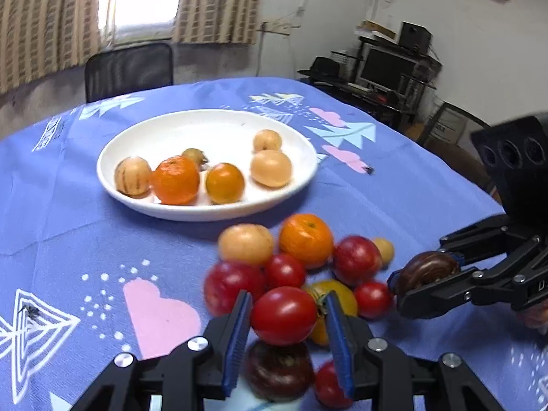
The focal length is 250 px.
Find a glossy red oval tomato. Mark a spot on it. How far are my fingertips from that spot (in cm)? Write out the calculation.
Where the fingertips would meet: pixel (286, 297), depth ≈ 13.1 cm
Glossy red oval tomato: pixel (283, 315), depth ≈ 10.5 cm
Ahead = object depth - fingertip depth = 10.5 - 13.1 = -2.6 cm
Right of the fingertips ≈ -0.1 cm
Down from the fingertips ≈ 0.1 cm
Total distance = sqrt(ahead^2 + right^2 + down^2) = sqrt((-2.6)^2 + (-0.1)^2 + 0.1^2) = 2.6 cm
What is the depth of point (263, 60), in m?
1.322
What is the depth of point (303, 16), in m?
1.217
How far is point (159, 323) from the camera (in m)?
0.146
